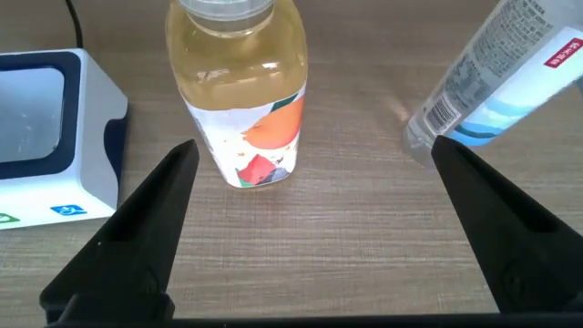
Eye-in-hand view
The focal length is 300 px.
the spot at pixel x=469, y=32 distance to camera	0.337 metres
